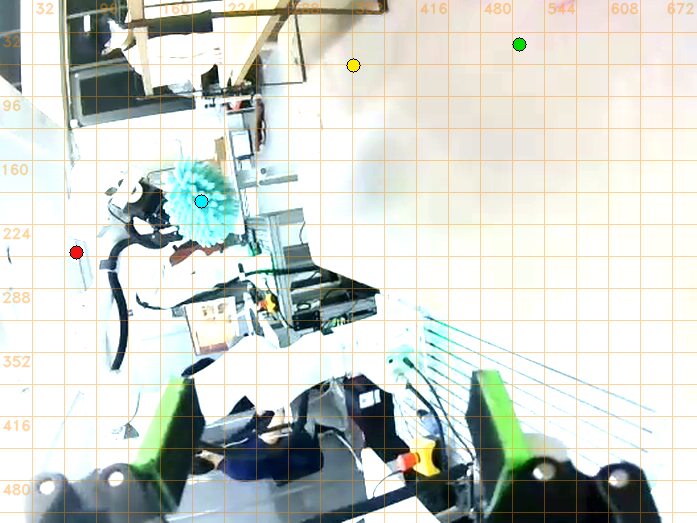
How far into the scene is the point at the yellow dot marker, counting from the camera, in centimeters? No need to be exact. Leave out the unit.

74

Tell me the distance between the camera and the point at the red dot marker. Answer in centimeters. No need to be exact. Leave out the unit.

447

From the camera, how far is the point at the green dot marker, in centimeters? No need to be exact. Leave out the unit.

40

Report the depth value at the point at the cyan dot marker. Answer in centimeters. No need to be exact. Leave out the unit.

62

